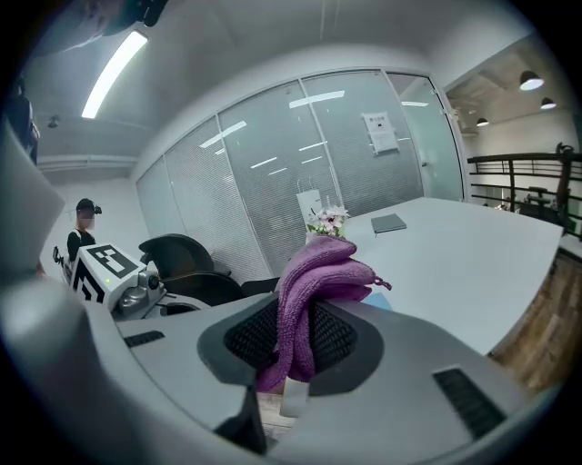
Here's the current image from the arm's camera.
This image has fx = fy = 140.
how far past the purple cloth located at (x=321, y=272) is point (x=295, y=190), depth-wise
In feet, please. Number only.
4.8
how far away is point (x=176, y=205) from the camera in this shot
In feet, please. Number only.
5.9
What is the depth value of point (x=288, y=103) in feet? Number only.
4.3
